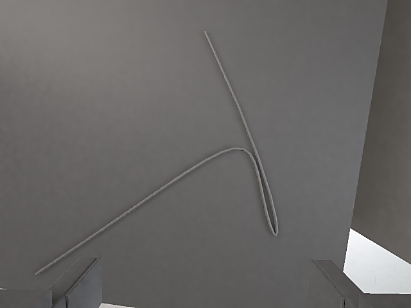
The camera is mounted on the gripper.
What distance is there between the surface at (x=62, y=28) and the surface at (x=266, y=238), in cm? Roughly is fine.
Around 30 centimetres.
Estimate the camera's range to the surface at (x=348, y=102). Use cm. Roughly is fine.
Close to 27 centimetres.
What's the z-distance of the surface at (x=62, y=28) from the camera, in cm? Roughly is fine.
28 centimetres from the camera.
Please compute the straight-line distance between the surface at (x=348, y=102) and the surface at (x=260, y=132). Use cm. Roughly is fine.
The distance is about 9 centimetres.
